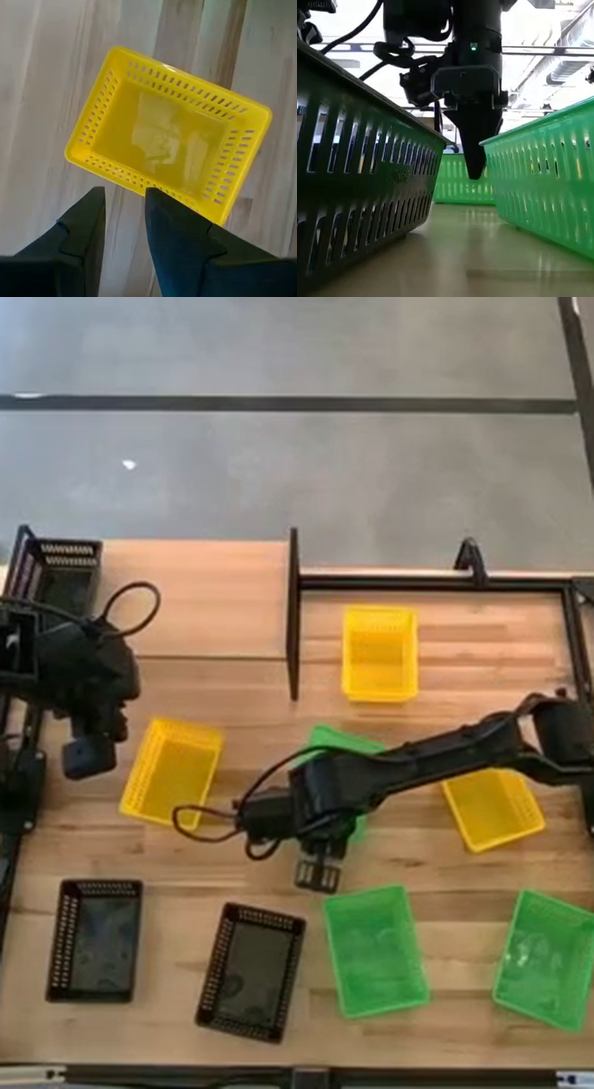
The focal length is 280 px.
**So how far away from us is the yellow basket at (168, 136) in this picture? In centimetres, please.**
31.1 cm

**Please estimate how far the surface at (18, 167) lies from the yellow basket at (168, 136). In centimetres, please.**
16.8 cm

**Camera distance of the surface at (201, 51)? In centimetres, please.**
31.8 cm

**How far apart, point to point, are the surface at (160, 118) and the surface at (201, 51)? In centimetres, please.**
8.4 cm

**What's the depth of the surface at (160, 118) in this frame? In centimetres, please.**
31.1 cm

**I'd like the distance from the camera to the surface at (256, 51). In centimetres, please.**
32.2 cm

**Distance of the surface at (270, 212) relative to the surface at (256, 51)? In centimetres, please.**
17.0 cm

